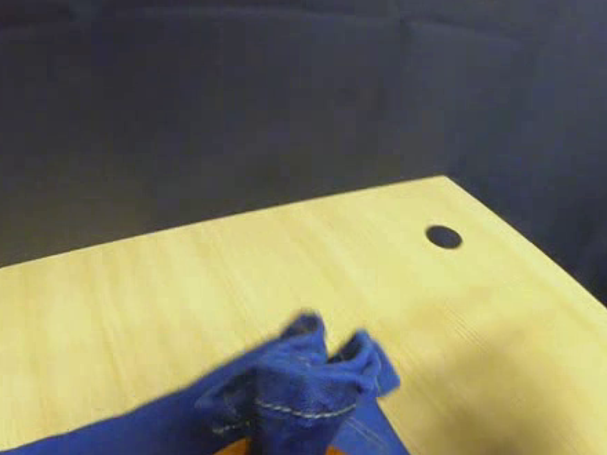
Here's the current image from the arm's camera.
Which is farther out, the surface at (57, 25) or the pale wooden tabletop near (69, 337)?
the pale wooden tabletop near (69, 337)
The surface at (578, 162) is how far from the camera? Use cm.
60.4 centimeters
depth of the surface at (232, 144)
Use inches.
18.9 inches
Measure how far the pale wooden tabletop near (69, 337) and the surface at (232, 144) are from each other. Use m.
0.301 meters
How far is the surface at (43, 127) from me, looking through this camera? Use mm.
357 millimeters
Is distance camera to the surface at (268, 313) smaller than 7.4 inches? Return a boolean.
false
